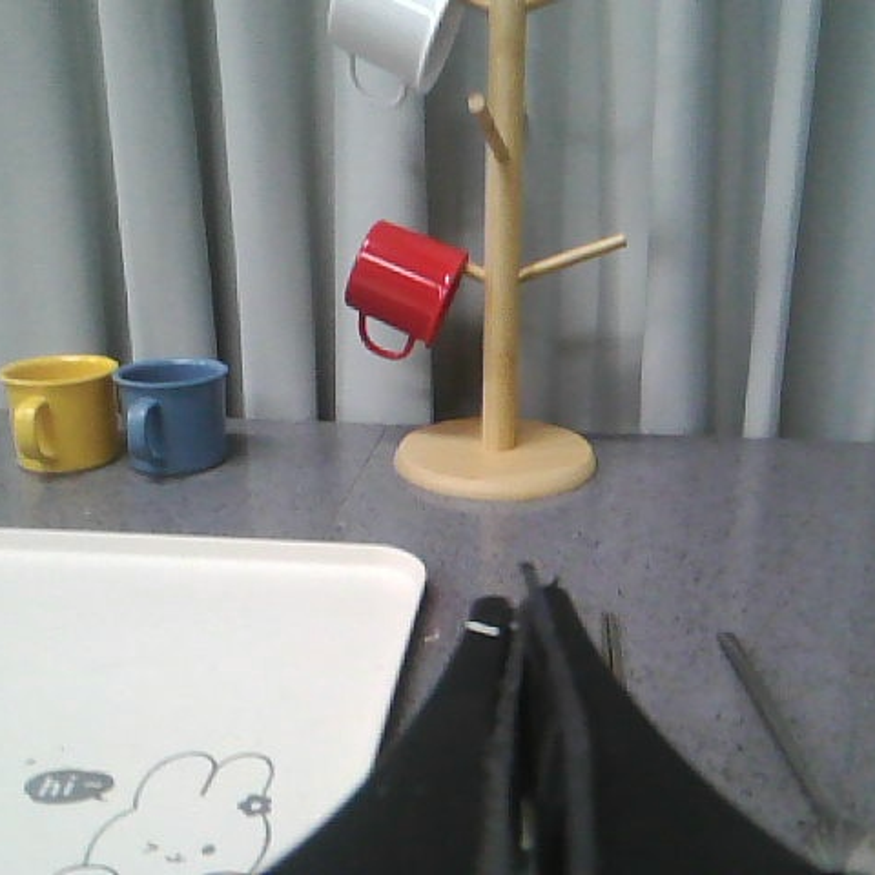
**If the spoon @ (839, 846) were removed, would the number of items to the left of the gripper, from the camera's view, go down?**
no

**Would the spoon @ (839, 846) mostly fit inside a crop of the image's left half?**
no

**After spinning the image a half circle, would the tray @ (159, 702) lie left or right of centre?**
right

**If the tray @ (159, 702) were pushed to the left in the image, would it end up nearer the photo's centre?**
no

